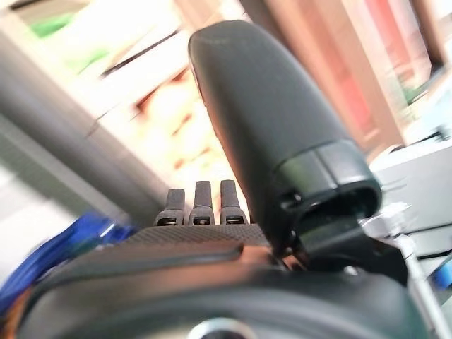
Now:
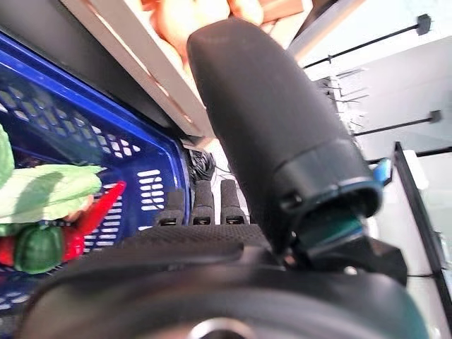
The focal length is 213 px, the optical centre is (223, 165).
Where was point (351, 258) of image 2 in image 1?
on the gripper
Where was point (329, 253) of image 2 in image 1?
on the gripper
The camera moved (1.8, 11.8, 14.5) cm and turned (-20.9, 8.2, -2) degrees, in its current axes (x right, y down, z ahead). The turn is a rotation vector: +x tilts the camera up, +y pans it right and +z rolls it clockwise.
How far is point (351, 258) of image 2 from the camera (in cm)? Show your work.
Same point in image 1: it moves with the camera, so can't triangulate
Estimated depth ≈ 5.2 cm
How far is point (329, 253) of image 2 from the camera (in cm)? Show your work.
Same point in image 1: it moves with the camera, so can't triangulate
Estimated depth ≈ 5.2 cm
